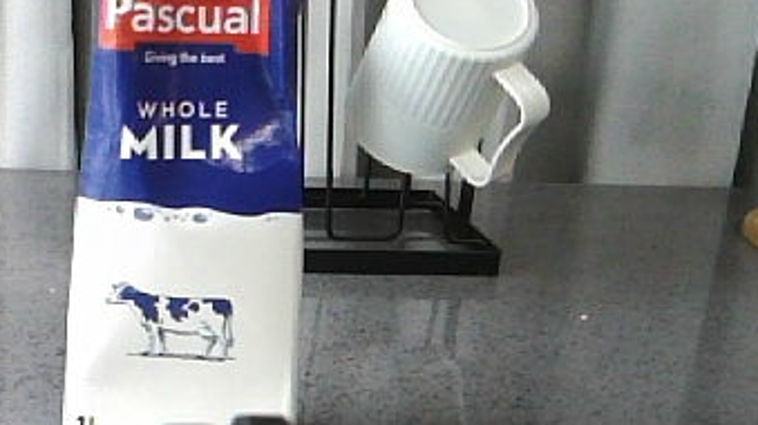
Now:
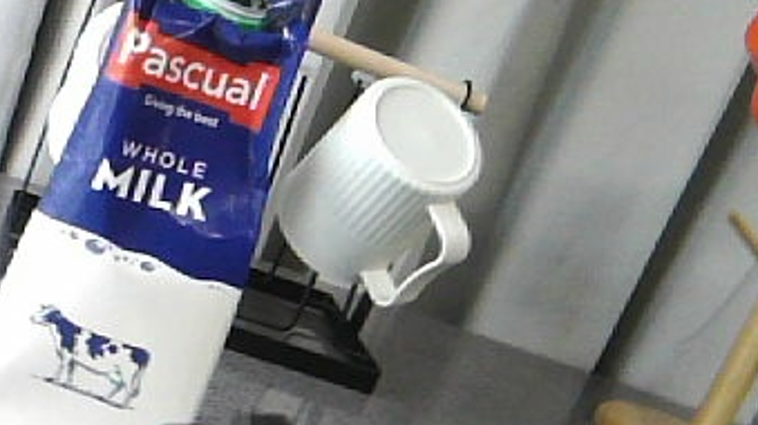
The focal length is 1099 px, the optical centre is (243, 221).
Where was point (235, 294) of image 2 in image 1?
[294, 219]
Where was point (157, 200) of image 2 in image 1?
[189, 151]
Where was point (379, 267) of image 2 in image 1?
[466, 149]
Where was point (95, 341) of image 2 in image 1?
[174, 304]
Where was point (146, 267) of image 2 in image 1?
[199, 219]
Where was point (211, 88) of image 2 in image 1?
[207, 25]
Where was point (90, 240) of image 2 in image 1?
[136, 209]
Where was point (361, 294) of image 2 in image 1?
[458, 180]
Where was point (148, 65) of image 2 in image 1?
[137, 23]
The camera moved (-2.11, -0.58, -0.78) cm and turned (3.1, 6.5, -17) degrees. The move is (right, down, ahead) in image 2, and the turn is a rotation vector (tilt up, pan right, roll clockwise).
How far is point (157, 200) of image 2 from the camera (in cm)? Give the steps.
Same point in image 1: (189, 151)
Lens distortion: small
With the camera's turn undone = (189, 151) rotated by (-3.1, -6.5, 17) degrees = (79, 178)
Shift in x = 79 - 157 = -78 px
Pixels from centre = 79 - 243 = -164 px
Depth = (focal length · move right - pixels from centre · move ahead) / shift = (1099 · (-2.11) - (-164) · (-0.78)) / (-78) = (-2318.89 - 127.92) / (-78) = -2446.81 / (-78) = 31.4 cm
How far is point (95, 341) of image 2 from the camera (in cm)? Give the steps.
Same point in image 1: (174, 304)
Lens distortion: small
With the camera's turn undone = (174, 304) rotated by (-3.1, -6.5, 17) degrees = (18, 322)
Shift in x = 18 - 95 = -77 px
Pixels from centre = 18 - 243 = -225 px
Depth = (focal length · move right - pixels from centre · move ahead) / shift = (1099 · (-2.11) - (-225) · (-0.78)) / (-77) = (-2318.89 - 175.5) / (-77) = -2494.39 / (-77) = 32.4 cm
